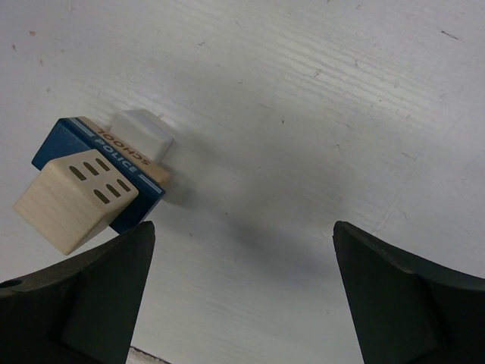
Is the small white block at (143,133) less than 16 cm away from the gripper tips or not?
yes

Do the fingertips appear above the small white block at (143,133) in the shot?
no

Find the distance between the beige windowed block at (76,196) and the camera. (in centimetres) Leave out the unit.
11.1

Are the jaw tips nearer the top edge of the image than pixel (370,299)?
yes

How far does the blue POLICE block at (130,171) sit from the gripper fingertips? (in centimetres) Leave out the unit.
6.1

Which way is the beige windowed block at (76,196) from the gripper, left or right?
left

